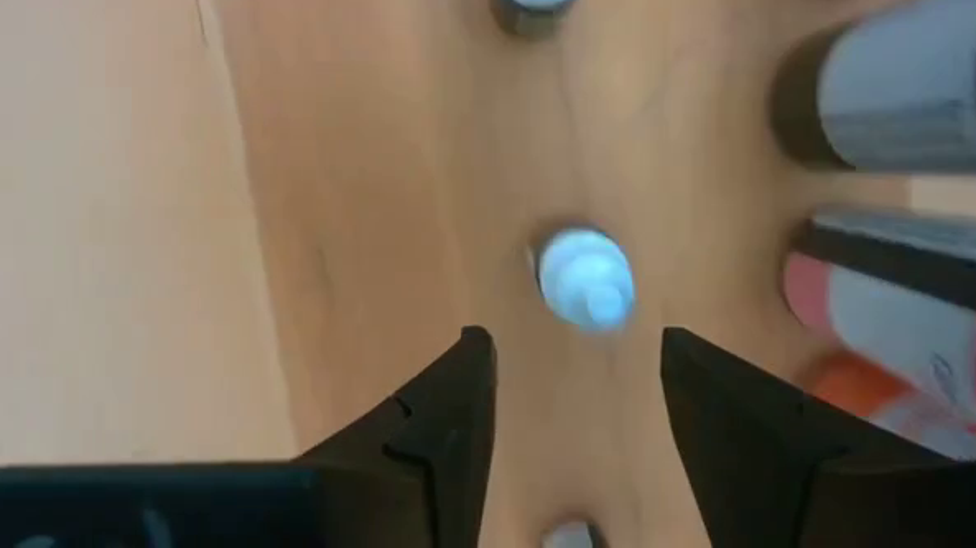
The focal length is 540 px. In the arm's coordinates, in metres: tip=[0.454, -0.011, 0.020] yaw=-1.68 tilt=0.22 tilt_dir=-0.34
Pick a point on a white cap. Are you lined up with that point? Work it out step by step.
White cap: at (583, 262)
Spot straight below the gripper: (565, 313)
Error right in the image ≈ 0.001 m
Error up in the image ≈ 0.016 m
Image right, in the arm's axes = (cos(yaw), sin(yaw)) = (cos(-1.68), sin(-1.68)) = (-0.109, -0.994)
Image up, in the arm's axes = (-sin(yaw), cos(yaw)) = (0.994, -0.109)
Move = error right * image right + error up * image up = 0.001 * (-0.109, -0.994) + 0.016 * (0.994, -0.109) = (0.016, -0.003) m
Goal = tip + move = (0.454, -0.011) + (0.016, -0.003) = (0.470, -0.014) m
Length of the move = sqrt(0.016^2 + (-0.003)^2) = 0.016 m
Lined up (within 0.02 m)? 0.016 < 0.02, so yes
